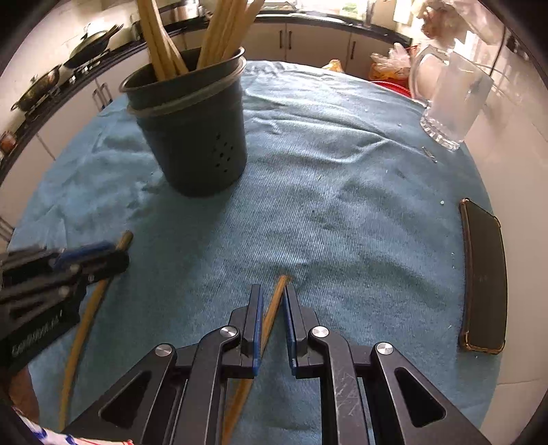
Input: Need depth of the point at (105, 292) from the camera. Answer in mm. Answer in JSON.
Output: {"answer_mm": 125}
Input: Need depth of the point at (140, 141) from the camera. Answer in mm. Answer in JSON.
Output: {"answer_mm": 202}
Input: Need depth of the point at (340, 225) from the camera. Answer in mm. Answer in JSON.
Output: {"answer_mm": 150}
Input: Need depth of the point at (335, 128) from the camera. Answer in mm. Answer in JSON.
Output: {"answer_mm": 204}
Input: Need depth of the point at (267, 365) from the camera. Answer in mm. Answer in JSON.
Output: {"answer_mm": 108}
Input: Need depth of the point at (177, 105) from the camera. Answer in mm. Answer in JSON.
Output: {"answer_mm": 87}
